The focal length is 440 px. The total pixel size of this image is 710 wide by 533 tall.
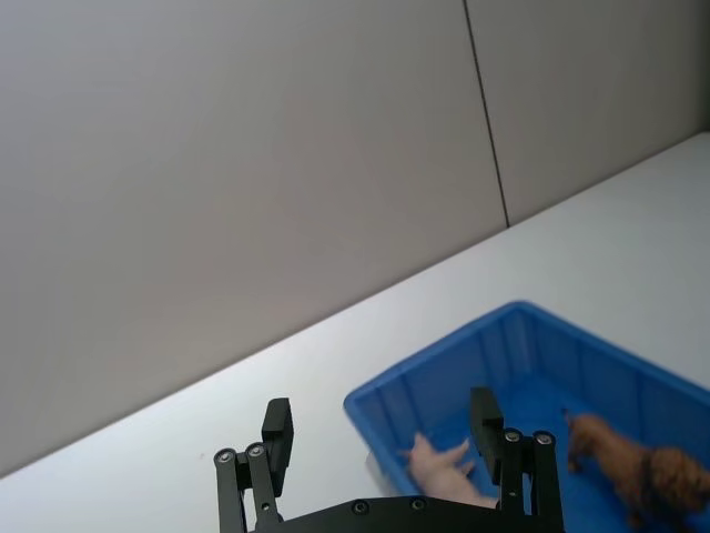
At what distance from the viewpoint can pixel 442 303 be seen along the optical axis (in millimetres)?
534

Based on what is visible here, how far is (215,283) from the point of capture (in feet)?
1.699

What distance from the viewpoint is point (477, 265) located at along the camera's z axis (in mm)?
589

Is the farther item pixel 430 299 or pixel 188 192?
pixel 430 299

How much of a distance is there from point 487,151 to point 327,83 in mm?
246

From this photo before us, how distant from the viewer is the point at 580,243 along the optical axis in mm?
556

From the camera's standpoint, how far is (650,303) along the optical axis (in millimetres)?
424

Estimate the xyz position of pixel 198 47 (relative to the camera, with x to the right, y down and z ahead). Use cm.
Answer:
(-16.6, -22.2, 45.4)

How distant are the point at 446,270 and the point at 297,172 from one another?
0.789ft

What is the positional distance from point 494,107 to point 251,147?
13.16 inches

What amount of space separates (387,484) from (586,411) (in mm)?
160

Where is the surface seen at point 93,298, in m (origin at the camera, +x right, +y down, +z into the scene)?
(-0.284, 0.041, 0.468)

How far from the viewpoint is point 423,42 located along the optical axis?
1.768 feet

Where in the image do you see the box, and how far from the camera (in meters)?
[533,355], 0.369 meters

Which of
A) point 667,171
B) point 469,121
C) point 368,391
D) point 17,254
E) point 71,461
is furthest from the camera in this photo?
point 667,171

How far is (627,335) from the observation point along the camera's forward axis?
0.397 metres

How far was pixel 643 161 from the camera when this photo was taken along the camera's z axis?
2.329 ft

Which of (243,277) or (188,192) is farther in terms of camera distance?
(243,277)
